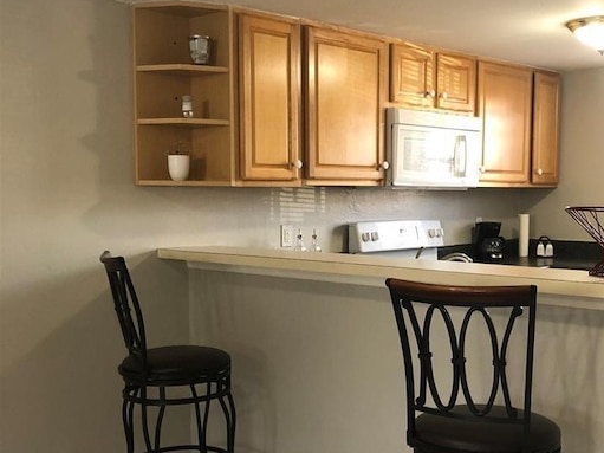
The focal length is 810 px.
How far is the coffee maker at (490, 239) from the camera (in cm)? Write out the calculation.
Endpoints: (488, 221), (488, 262)
Real size ≈ 26.8 cm
Size in pixels = 262 - 221 = 41 px
Depth = focal length * real size / size in pixels = 810 * 26.8 / 41 = 529.5 cm
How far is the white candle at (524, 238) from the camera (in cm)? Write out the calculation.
Endpoints: (524, 213), (523, 258)
Real size ≈ 30.6 cm
Size in pixels = sqrt((524 - 523)^2 + (258 - 213)^2) = 45 px
Depth = focal length * real size / size in pixels = 810 * 30.6 / 45 = 550.8 cm
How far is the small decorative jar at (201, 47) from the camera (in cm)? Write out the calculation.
Endpoints: (200, 34), (200, 65)
Real size ≈ 12.8 cm
Size in pixels = 65 - 34 = 31 px
Depth = focal length * real size / size in pixels = 810 * 12.8 / 31 = 334.5 cm
